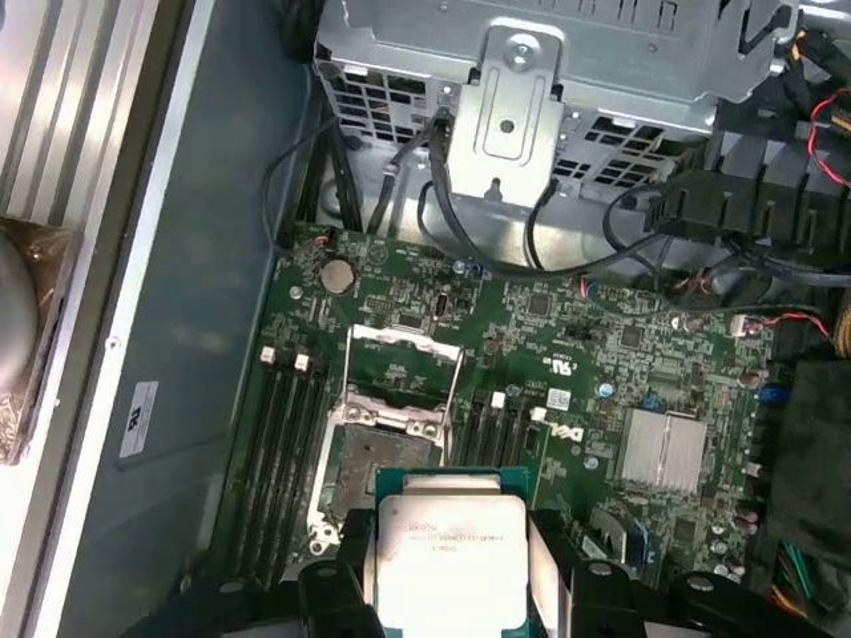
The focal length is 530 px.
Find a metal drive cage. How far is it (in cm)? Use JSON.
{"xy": [532, 81], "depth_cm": 24.5}
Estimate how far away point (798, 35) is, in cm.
21.6
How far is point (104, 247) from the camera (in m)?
0.174
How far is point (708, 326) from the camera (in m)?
0.317
